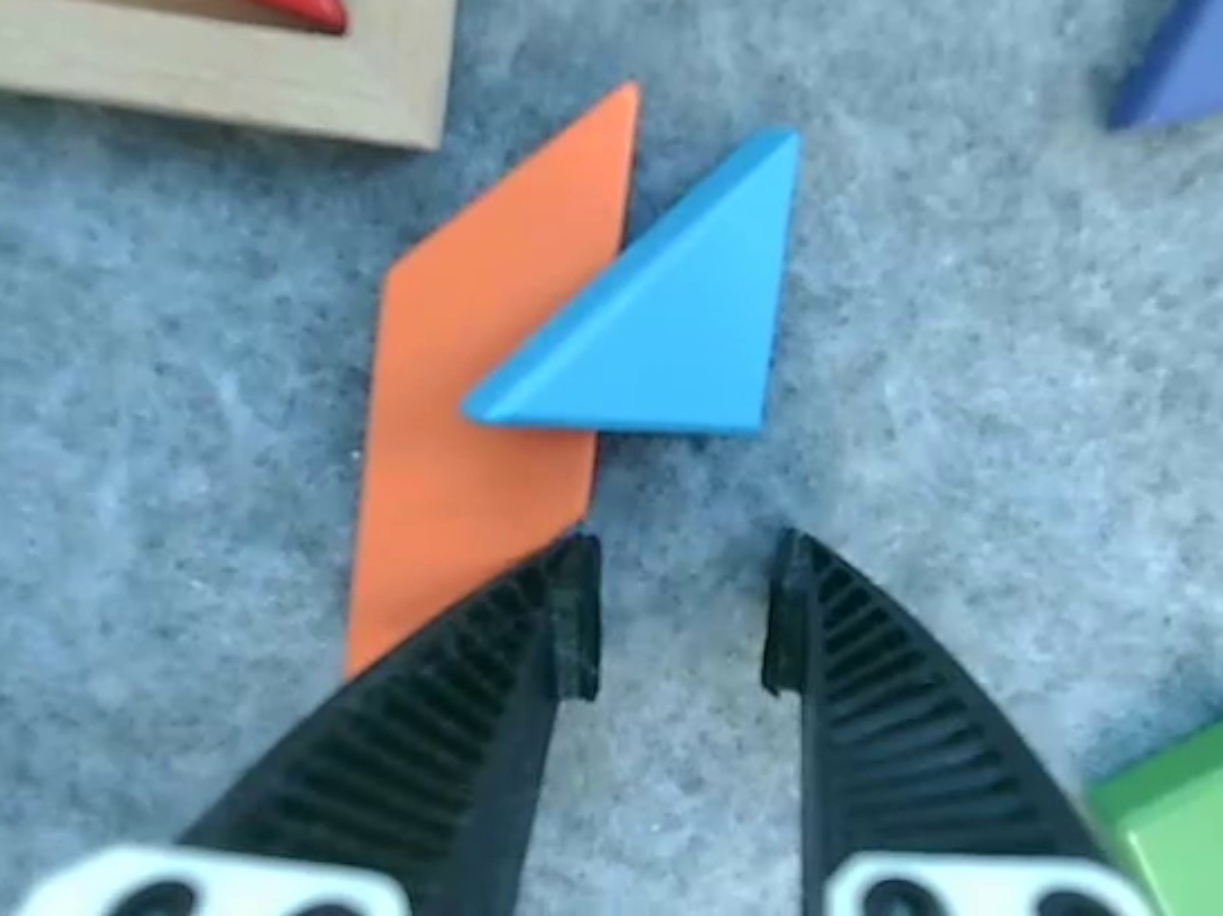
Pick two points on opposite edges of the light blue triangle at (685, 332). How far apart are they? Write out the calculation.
Physical size ≈ 2.4 cm
Edges: (616, 258), (763, 415)
Size in pixels = √((763 − 616)² + (415 − 258)²) = 215 px
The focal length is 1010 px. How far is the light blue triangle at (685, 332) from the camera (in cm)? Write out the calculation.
Depth = focal length × physical size ÷ size in pixels = 1010 × 2.4 ÷ 215 = 11.3 cm
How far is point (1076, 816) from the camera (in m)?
0.082
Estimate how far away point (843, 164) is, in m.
0.117
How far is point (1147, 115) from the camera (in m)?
0.110
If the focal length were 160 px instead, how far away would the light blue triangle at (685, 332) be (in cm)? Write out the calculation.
Depth = focal length × physical size ÷ size in pixels = 160 × 2.4 ÷ 215 = 1.8 cm
